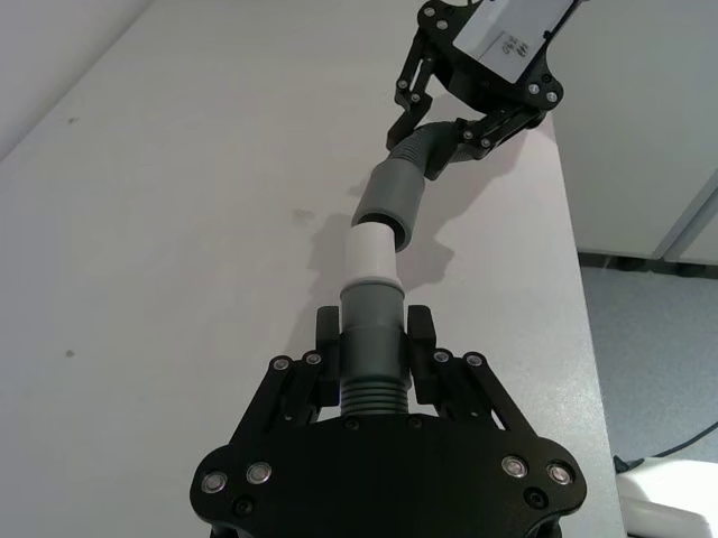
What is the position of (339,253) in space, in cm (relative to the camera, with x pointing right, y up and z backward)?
(-1.4, 1.3, -34.3)

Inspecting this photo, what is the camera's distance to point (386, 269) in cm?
17.1

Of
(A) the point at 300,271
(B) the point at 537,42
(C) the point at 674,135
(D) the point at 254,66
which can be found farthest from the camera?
(C) the point at 674,135

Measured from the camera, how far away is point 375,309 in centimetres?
16.2

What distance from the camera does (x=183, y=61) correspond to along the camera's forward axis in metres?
0.56

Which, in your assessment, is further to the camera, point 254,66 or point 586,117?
point 586,117

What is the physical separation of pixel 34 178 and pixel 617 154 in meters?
0.99

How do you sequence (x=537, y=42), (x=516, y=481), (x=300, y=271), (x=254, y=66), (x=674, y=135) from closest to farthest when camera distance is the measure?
(x=516, y=481)
(x=537, y=42)
(x=300, y=271)
(x=254, y=66)
(x=674, y=135)

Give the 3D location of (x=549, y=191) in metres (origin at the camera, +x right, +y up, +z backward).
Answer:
(0.161, 0.067, -0.371)

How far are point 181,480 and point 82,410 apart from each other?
0.07 metres

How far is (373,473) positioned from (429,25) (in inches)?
8.76

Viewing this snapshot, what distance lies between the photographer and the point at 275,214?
371mm

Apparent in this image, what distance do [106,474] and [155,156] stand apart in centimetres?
29.3

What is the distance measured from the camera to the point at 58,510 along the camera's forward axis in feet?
0.69

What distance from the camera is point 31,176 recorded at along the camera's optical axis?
0.38 meters

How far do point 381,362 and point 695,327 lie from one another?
126.8 cm

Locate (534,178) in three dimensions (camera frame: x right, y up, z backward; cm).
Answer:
(15.3, 8.0, -38.2)

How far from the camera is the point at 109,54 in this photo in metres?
0.55

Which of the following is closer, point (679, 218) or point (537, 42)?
point (537, 42)

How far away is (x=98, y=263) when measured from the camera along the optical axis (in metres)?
0.32

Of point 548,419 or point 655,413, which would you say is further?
point 655,413

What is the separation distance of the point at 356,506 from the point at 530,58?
22.4cm

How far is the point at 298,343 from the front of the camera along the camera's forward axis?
0.29 meters
